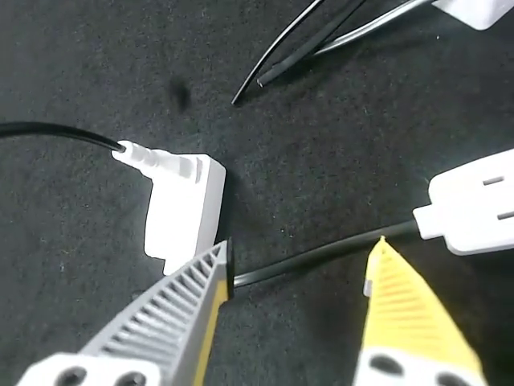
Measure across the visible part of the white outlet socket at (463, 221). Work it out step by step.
Actual span ≈ 3.1 cm
Edges: (463, 165), (463, 255)
Span in pixels = 255 - 165 = 90 px
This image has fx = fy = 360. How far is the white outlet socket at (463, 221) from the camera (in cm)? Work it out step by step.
Distance from the camera = focal length · actual span / span in pixels = 360 · 3.1 / 90 = 12.4 cm
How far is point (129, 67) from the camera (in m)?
0.225
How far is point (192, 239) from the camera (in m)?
0.157
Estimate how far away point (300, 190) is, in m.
0.163
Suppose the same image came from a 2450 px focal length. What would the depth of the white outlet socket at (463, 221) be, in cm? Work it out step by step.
Distance from the camera = focal length · actual span / span in pixels = 2450 · 3.1 / 90 = 84.4 cm
